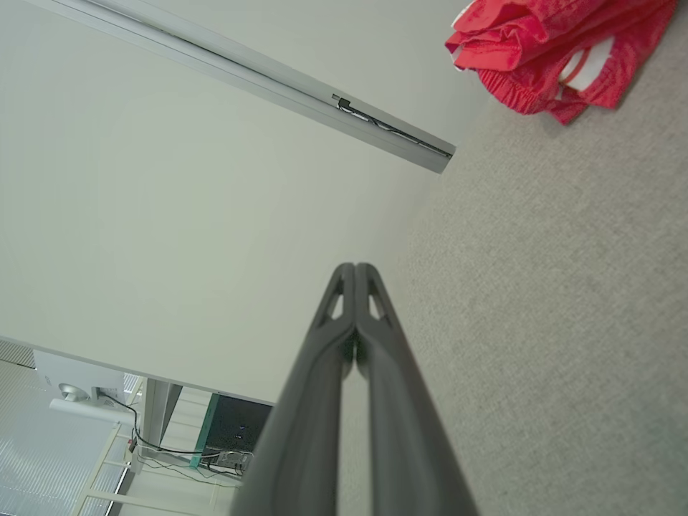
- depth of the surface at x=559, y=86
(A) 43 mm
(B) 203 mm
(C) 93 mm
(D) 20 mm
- B
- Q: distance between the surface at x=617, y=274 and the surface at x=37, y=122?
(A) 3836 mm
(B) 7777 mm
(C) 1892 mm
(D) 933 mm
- D
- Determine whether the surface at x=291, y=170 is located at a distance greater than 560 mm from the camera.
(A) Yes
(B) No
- A
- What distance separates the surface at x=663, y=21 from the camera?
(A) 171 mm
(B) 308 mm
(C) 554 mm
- A
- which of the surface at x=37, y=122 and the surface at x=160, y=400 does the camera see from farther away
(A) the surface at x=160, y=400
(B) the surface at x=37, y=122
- A
